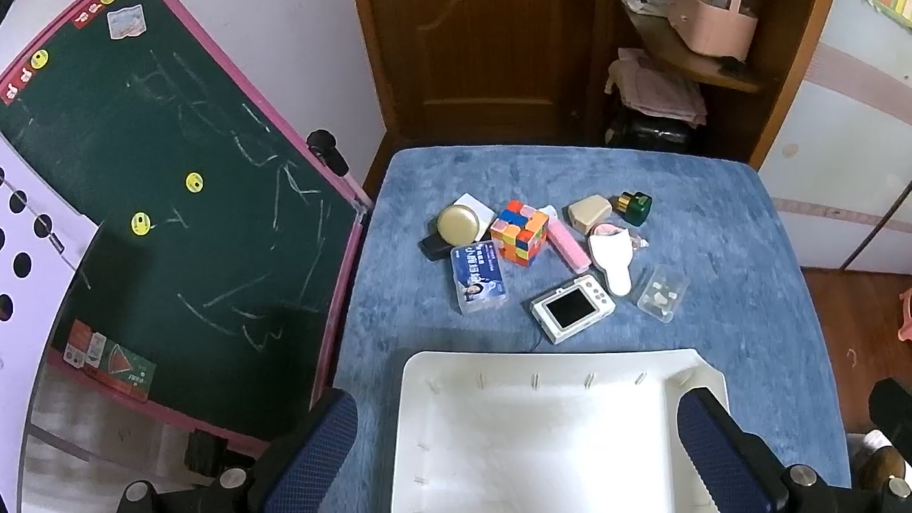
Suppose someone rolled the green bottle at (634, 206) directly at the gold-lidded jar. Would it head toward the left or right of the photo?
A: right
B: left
B
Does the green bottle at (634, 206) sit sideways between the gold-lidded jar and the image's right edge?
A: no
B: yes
B
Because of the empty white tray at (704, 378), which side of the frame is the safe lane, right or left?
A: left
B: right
A
